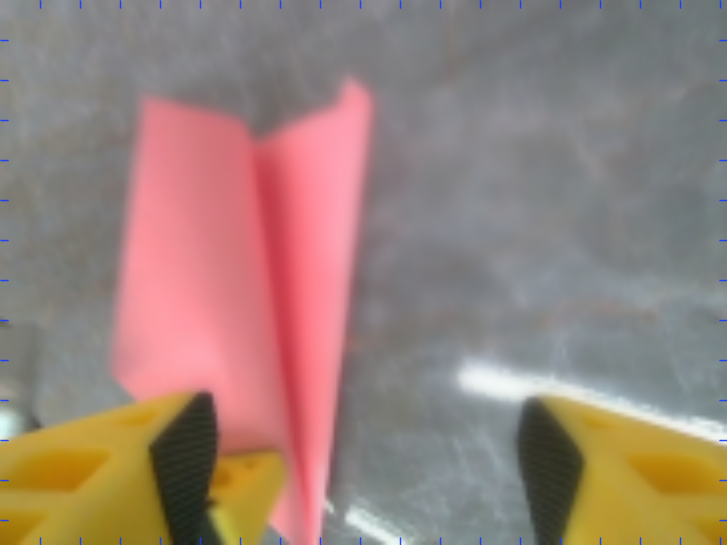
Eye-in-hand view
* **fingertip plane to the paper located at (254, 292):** 9.5cm
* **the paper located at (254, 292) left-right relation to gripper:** Left
